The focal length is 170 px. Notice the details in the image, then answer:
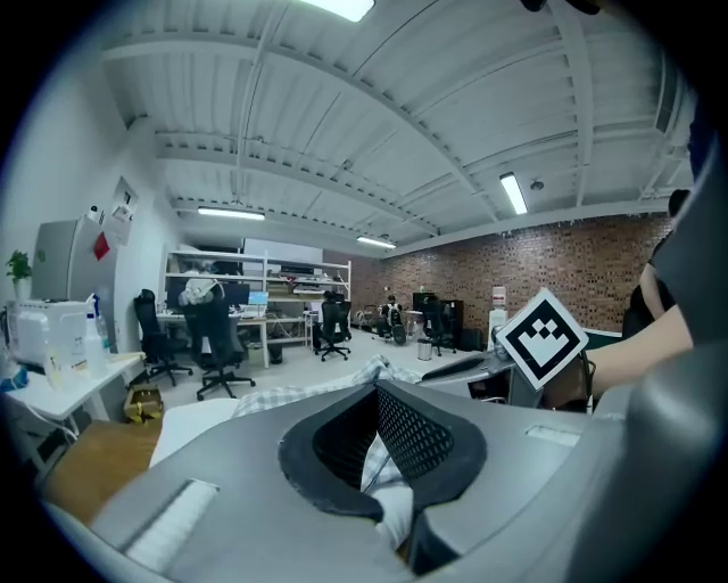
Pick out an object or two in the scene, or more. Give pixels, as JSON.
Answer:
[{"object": "cloth", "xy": [386, 507]}]

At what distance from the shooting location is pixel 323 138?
5.010 feet

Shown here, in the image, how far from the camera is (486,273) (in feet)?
10.366

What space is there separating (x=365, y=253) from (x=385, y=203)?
2242 millimetres

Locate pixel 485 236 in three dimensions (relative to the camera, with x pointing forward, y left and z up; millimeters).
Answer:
(3153, -2519, 1270)

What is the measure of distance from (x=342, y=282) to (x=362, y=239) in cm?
112.0

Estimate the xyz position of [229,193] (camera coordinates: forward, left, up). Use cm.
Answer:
(227.5, 244.4, 181.3)

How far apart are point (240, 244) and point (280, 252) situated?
1.331 m

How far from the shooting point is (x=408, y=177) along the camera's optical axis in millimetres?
2223

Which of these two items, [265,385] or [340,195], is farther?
[340,195]

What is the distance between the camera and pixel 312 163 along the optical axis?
1935 mm

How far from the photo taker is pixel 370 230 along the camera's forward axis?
4317 millimetres

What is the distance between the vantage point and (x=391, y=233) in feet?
14.808

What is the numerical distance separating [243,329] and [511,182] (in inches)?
141.97

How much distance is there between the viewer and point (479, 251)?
3.268m

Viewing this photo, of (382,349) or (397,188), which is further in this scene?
(382,349)

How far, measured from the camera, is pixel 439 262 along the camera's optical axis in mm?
4042

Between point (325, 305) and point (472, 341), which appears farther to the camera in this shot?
point (472, 341)
